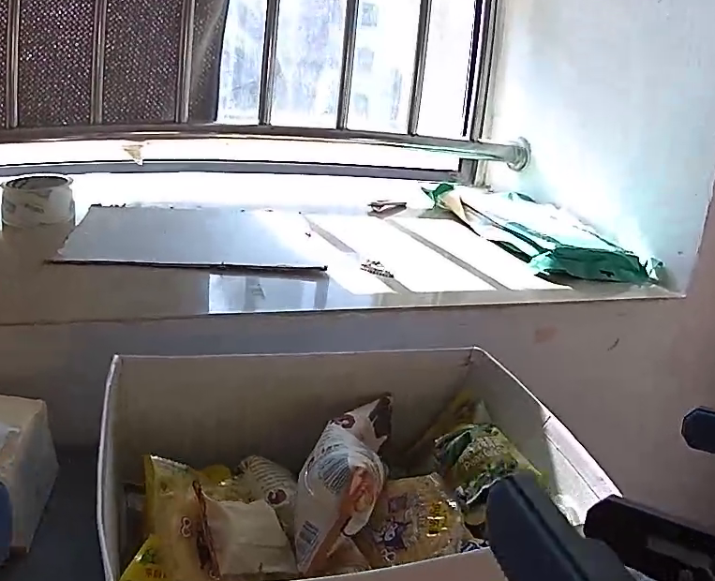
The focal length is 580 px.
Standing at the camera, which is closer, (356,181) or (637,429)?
(637,429)

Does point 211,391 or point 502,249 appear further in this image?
point 502,249

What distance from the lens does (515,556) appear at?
0.102 meters

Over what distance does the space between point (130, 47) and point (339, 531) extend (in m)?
0.722

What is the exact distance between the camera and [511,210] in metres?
0.860

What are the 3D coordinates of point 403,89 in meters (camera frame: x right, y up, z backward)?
(0.085, 0.334, -0.927)

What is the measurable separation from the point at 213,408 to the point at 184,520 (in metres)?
0.119

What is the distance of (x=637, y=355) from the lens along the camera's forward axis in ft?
2.338

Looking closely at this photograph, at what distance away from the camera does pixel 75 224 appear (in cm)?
62.5

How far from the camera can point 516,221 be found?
78.7 cm

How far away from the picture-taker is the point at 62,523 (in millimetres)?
358

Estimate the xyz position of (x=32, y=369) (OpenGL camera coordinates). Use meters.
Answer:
(-0.256, -0.063, -0.404)

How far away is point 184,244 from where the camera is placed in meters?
0.593

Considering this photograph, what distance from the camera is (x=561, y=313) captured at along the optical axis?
0.616 metres

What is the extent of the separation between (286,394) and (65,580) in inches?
8.21

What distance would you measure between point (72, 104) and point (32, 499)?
611 mm

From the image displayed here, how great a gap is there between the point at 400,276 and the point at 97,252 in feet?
1.026

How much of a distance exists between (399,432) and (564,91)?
0.719 metres

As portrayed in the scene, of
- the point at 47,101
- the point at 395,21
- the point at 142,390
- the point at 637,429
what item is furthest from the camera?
the point at 395,21

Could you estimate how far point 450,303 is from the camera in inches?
21.83

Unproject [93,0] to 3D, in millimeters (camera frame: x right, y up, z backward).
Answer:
(-357, 422, -685)

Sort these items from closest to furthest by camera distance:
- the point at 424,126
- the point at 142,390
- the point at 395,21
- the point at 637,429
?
1. the point at 142,390
2. the point at 637,429
3. the point at 395,21
4. the point at 424,126

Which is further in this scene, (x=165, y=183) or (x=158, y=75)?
(x=165, y=183)
